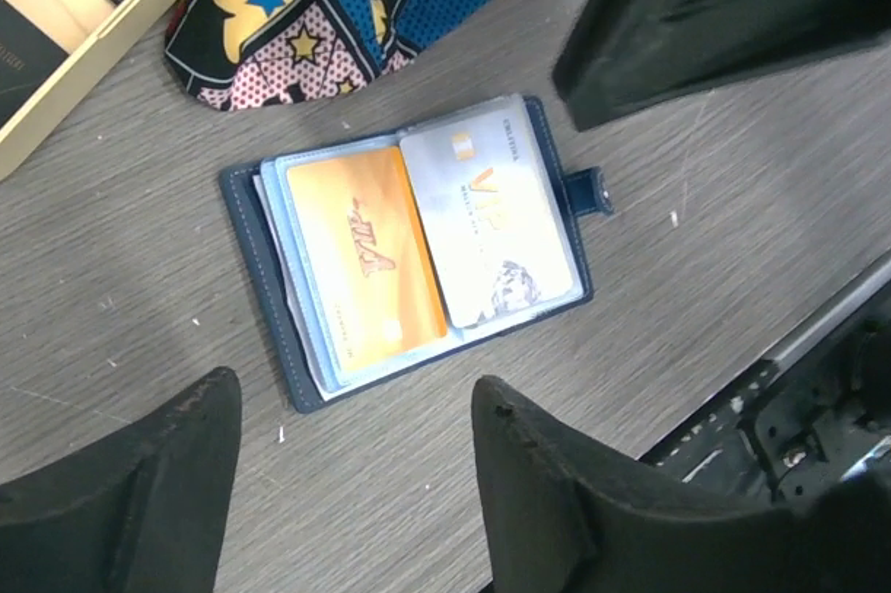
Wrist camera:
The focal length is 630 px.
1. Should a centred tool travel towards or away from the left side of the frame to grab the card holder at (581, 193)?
away from
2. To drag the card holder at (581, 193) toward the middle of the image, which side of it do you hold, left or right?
left
